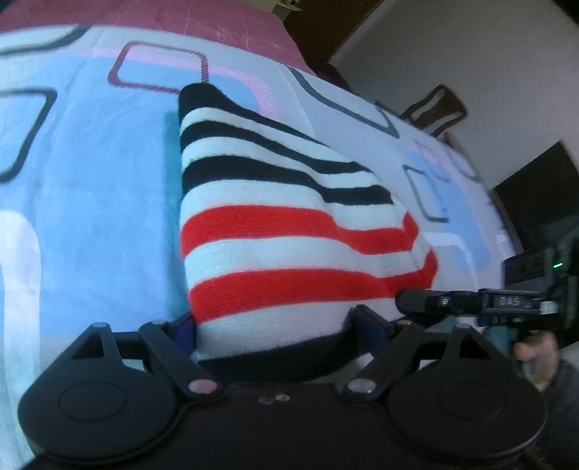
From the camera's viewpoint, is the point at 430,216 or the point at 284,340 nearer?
the point at 284,340

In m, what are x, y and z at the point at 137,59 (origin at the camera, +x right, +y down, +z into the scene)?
(-0.155, -0.198, 0.202)

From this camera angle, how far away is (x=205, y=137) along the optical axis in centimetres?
15.4

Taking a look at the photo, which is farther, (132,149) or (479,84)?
(479,84)

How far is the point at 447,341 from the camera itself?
0.080 m

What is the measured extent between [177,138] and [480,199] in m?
0.704

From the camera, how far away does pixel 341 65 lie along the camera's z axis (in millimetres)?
2530

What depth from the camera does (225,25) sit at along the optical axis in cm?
90.6

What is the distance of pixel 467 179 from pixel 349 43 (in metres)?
2.823

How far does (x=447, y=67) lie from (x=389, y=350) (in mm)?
2579

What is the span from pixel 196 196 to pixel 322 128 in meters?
0.213

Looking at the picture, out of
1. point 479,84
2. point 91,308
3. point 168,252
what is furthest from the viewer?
point 479,84

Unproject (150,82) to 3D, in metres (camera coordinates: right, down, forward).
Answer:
(-0.127, -0.155, 0.198)

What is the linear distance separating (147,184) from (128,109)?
0.082 m

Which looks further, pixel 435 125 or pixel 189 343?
pixel 435 125

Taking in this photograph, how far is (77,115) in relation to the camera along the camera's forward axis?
5.69 inches

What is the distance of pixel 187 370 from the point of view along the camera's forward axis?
0.066m

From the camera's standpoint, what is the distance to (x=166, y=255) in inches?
5.71

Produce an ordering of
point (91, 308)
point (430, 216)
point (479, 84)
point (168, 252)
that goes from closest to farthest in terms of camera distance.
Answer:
point (91, 308)
point (168, 252)
point (430, 216)
point (479, 84)

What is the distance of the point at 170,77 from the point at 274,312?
0.244 m

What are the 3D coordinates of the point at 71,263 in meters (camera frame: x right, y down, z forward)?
(-0.115, 0.009, 0.112)

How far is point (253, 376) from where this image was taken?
11.4 centimetres

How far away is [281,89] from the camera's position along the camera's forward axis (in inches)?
11.56
